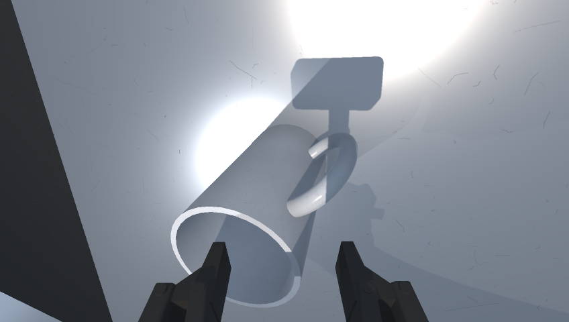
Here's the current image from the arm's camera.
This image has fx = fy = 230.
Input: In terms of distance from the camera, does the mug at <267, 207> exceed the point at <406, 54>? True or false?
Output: False
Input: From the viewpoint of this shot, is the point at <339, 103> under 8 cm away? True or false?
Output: False
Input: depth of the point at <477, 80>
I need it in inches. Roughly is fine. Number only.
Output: 6
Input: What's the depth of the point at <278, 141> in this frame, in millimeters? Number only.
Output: 162
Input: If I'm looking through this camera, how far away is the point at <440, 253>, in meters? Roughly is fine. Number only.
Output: 0.21
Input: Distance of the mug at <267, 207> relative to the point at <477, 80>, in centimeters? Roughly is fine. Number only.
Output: 16
